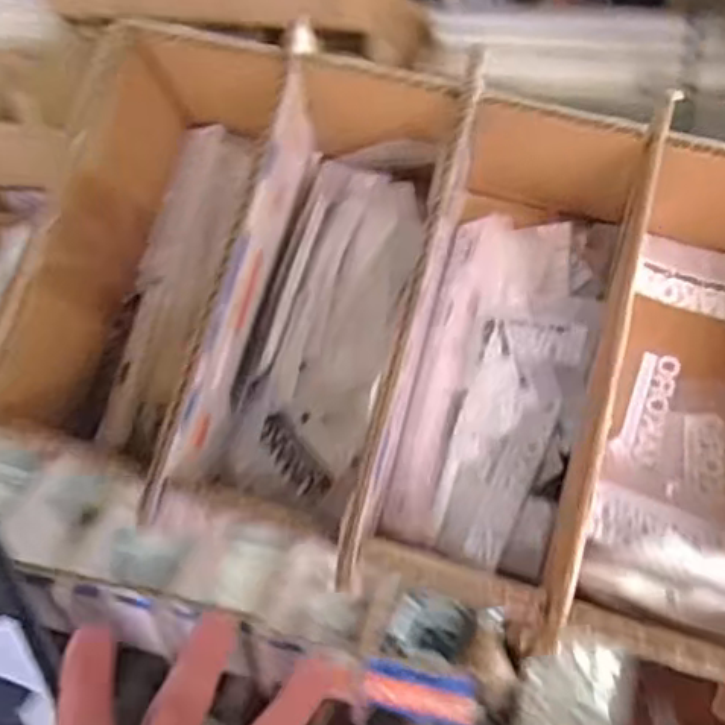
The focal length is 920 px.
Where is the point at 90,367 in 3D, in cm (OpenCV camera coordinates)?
(-10.6, 0.2, 36.3)

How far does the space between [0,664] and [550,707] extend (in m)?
0.40

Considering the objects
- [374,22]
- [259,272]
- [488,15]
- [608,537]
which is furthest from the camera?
[488,15]

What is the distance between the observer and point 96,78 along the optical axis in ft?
1.06

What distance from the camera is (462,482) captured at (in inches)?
12.97

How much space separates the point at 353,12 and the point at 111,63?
0.49 m

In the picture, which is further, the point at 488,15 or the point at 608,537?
the point at 488,15

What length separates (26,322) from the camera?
31.8 cm

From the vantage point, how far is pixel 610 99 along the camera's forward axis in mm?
828

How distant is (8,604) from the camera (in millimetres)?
502

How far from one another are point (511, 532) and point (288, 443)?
87 mm

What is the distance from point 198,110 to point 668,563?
256mm

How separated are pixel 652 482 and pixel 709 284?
0.08 metres

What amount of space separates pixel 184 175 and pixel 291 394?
0.358 ft

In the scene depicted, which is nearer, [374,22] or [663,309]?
[663,309]

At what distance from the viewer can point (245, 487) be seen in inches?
13.68

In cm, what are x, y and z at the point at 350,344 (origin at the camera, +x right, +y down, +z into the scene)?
(-0.4, -0.7, 33.9)

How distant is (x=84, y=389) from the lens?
36.4 centimetres

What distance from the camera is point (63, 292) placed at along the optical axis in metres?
0.33

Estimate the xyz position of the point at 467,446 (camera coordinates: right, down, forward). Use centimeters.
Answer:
(3.8, 3.0, 33.0)

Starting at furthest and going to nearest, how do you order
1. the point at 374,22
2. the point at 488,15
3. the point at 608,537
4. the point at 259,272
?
1. the point at 488,15
2. the point at 374,22
3. the point at 259,272
4. the point at 608,537

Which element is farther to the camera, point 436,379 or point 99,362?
point 99,362

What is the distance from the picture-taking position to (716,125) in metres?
0.77
